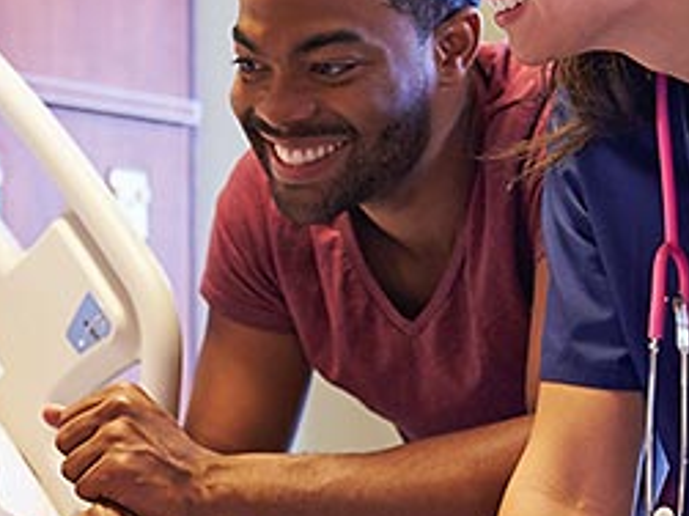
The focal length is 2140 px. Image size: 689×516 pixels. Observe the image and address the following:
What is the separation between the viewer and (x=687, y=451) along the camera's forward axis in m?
1.74

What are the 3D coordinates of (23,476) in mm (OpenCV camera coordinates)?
(-352, 240, 2320)

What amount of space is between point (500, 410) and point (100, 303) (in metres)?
0.47

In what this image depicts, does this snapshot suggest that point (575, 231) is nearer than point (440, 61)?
Yes

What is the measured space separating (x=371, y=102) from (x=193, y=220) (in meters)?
2.84

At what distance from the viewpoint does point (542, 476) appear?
5.73 feet

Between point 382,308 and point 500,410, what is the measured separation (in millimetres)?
165

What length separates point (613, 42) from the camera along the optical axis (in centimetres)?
166

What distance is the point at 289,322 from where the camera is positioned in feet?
7.85

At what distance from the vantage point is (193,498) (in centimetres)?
199

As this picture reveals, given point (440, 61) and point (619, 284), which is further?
point (440, 61)

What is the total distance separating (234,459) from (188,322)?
9.73ft

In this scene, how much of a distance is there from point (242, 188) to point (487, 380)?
1.32ft

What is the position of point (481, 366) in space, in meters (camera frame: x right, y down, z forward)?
(0.14, 0.11, 2.19)

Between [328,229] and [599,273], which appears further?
[328,229]

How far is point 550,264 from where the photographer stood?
1838 millimetres

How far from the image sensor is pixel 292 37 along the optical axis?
2252 mm

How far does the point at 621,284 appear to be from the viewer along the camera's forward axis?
1744 millimetres

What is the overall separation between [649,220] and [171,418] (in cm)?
60

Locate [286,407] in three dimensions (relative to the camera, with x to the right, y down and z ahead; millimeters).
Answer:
(-65, 169, 2414)

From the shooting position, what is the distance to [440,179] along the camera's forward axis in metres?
2.26
